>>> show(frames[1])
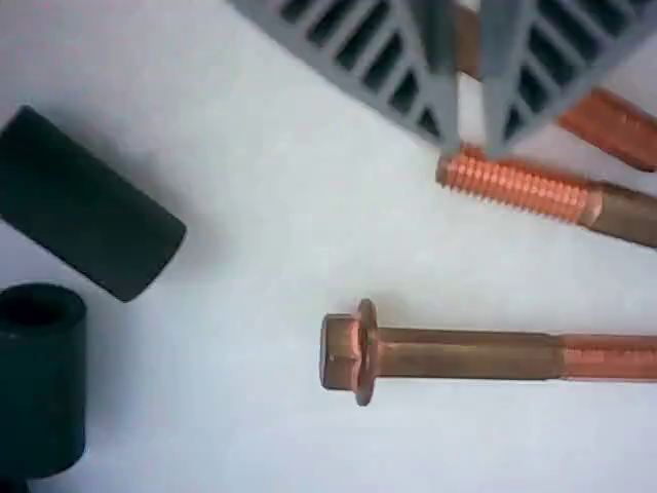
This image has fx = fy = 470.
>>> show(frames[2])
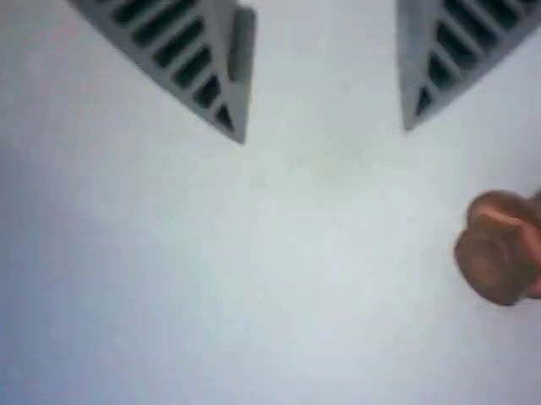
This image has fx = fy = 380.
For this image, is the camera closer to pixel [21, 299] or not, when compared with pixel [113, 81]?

no

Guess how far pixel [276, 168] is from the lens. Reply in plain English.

In this image, the depth of pixel [276, 168] is roughly 16.6 cm.

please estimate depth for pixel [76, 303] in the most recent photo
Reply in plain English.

The camera sees pixel [76, 303] in the most recent photo at a depth of 20.1 cm.

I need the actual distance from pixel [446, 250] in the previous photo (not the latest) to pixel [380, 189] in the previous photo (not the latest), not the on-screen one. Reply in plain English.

A straight line from pixel [446, 250] in the previous photo (not the latest) to pixel [380, 189] in the previous photo (not the latest) would be 3.9 cm long.

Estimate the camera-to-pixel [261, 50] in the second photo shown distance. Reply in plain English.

Looking through the camera, pixel [261, 50] in the second photo shown is about 14.7 cm away.

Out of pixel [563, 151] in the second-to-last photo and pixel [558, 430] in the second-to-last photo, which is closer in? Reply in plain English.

Of the two, pixel [563, 151] in the second-to-last photo and pixel [558, 430] in the second-to-last photo, the one nearest the camera is pixel [558, 430] in the second-to-last photo.

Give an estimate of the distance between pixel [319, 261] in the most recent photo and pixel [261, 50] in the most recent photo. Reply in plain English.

The distance from pixel [319, 261] in the most recent photo to pixel [261, 50] in the most recent photo is 10.0 cm.

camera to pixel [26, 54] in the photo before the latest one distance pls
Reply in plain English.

From the lens, pixel [26, 54] in the photo before the latest one is about 21.0 cm away.

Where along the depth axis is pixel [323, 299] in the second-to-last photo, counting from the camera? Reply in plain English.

Along the camera's viewing axis, pixel [323, 299] in the second-to-last photo is 18.3 cm out.

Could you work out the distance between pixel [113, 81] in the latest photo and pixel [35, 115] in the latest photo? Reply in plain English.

Straight-line distance, pixel [113, 81] in the latest photo to pixel [35, 115] in the latest photo: 3.8 cm.

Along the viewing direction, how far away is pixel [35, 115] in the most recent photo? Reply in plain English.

In camera coordinates, pixel [35, 115] in the most recent photo has a depth of 16.1 cm.

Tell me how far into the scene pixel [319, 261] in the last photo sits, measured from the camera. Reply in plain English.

The distance from the camera to pixel [319, 261] in the last photo is 18.6 cm.

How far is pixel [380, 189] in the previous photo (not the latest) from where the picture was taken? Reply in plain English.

Pixel [380, 189] in the previous photo (not the latest) lies at roughly 20.4 cm from the camera.

